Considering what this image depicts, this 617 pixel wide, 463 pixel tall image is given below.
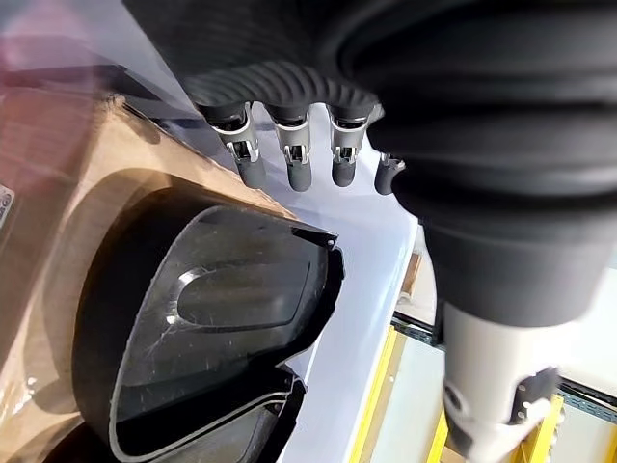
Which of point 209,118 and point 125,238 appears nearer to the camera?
point 209,118

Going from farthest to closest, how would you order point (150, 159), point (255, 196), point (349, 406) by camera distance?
1. point (349, 406)
2. point (255, 196)
3. point (150, 159)

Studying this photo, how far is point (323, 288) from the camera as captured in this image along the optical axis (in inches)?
14.02

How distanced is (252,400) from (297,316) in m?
0.100

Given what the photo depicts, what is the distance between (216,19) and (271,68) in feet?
0.052

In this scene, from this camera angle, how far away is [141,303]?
13.3cm

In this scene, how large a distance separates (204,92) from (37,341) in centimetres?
14.6

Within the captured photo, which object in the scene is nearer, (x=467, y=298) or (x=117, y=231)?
(x=467, y=298)

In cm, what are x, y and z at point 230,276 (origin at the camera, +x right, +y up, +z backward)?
(-6.5, -2.1, -23.5)

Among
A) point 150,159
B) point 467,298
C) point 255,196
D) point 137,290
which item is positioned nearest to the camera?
point 467,298

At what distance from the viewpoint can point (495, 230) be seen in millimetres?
52

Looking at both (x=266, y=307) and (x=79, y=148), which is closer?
(x=79, y=148)

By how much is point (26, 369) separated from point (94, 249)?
0.210 feet

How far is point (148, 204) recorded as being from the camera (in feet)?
0.538

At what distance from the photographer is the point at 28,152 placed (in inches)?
5.69

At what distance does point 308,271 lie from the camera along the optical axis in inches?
12.70

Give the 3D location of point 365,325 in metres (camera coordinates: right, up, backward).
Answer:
(0.067, -0.101, -0.396)

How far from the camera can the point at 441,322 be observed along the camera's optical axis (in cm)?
7.4

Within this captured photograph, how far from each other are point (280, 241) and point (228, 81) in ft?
0.633

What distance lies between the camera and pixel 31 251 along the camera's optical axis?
140mm

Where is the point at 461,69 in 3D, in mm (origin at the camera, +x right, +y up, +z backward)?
(22, 27, -45)

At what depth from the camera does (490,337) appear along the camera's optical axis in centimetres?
6.4
